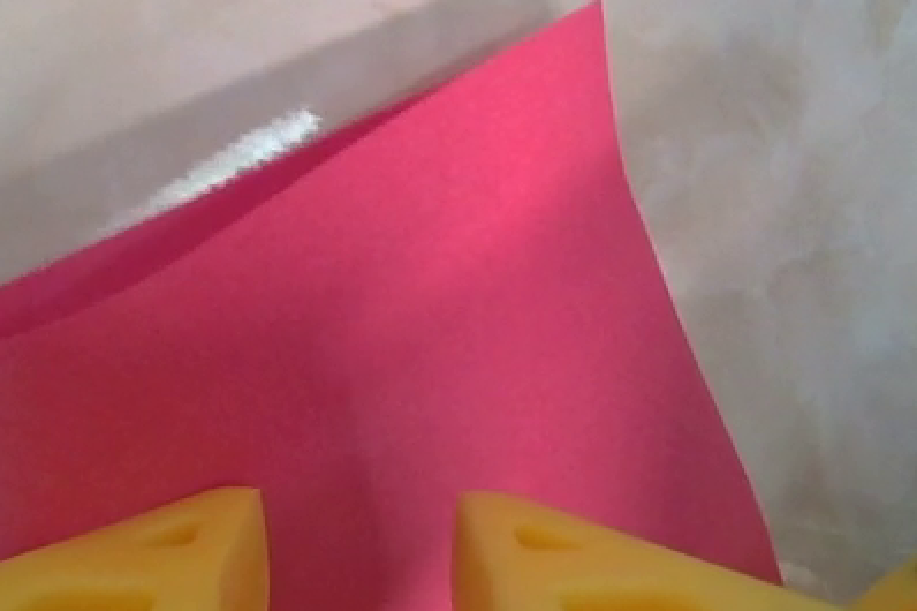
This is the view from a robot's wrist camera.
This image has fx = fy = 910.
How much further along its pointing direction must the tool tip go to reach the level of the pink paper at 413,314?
Roughly 2 cm.
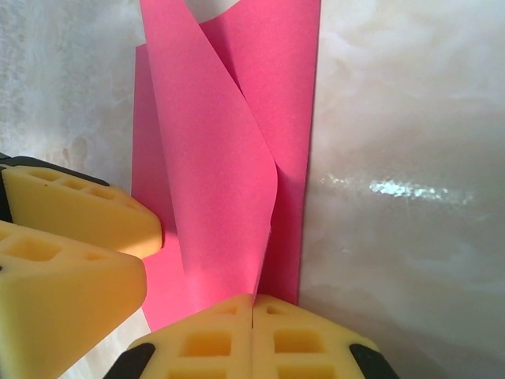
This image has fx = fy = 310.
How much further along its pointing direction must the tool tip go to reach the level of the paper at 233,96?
Roughly 3 cm.
